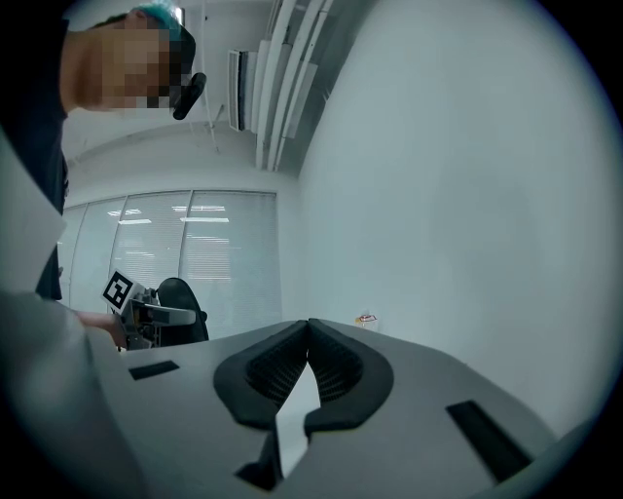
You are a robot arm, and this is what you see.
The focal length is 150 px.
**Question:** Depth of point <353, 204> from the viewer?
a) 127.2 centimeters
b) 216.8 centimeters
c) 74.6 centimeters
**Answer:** c

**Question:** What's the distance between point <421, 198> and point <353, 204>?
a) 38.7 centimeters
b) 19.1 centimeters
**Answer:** a

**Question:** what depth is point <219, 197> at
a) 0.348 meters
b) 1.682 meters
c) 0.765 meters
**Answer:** b

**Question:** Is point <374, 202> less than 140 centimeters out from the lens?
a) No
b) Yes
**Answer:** b

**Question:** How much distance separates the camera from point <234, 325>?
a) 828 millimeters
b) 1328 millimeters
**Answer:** b

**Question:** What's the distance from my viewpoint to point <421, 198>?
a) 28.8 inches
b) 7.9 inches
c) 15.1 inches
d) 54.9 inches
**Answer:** c

